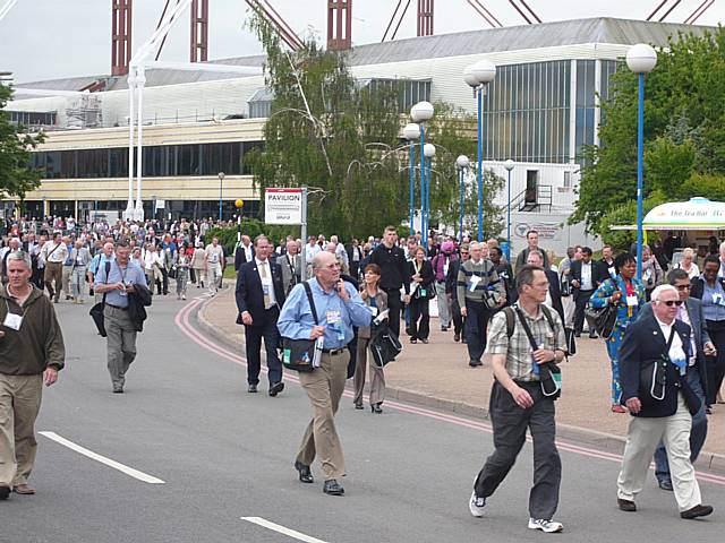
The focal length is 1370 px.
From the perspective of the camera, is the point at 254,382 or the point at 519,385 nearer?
the point at 519,385

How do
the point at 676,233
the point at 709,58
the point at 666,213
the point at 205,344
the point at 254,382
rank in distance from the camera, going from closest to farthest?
the point at 254,382
the point at 205,344
the point at 666,213
the point at 676,233
the point at 709,58

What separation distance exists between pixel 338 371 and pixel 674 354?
249 centimetres

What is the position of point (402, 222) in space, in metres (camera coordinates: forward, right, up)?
(61.38, 1.81, 2.21)

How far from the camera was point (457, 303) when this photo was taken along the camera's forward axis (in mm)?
24250

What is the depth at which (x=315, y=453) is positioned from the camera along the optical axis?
34.4 feet

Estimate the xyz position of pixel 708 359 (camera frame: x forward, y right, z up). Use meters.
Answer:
(14.43, 3.65, -0.93)

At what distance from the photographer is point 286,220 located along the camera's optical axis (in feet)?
68.5

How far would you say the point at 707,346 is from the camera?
11.9 metres

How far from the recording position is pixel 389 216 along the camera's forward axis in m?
56.4

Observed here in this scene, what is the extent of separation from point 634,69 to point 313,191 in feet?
127

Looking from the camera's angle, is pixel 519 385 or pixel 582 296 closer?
pixel 519 385

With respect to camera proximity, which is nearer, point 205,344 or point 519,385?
point 519,385

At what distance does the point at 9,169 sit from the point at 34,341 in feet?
208

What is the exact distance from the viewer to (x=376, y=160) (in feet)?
190

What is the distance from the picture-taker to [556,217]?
70688 mm

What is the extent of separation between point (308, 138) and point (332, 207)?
3.42 metres

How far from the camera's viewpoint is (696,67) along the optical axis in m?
53.8

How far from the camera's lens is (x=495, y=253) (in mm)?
21328

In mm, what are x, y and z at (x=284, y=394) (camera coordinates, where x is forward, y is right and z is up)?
(16828, -955, -1513)

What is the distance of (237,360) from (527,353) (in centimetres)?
1301

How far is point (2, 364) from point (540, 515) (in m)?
3.95

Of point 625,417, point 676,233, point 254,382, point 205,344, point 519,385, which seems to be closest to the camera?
point 519,385
